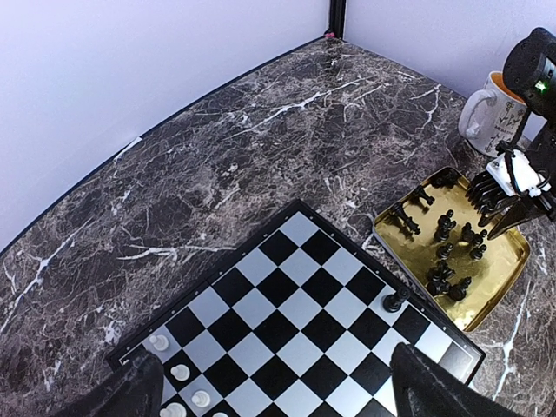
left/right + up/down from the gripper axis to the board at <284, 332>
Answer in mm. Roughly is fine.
right 10, down 125
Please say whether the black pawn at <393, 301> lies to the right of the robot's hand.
Yep.
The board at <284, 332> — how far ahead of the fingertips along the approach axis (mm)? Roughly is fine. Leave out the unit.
132
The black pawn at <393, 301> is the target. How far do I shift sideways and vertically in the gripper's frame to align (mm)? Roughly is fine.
right 113, down 97
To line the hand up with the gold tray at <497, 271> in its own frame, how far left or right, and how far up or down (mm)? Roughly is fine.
right 276, down 100
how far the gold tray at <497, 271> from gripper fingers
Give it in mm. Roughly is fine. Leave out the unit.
340
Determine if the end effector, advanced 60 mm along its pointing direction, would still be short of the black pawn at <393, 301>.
Yep.
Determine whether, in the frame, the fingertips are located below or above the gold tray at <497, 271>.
Below.
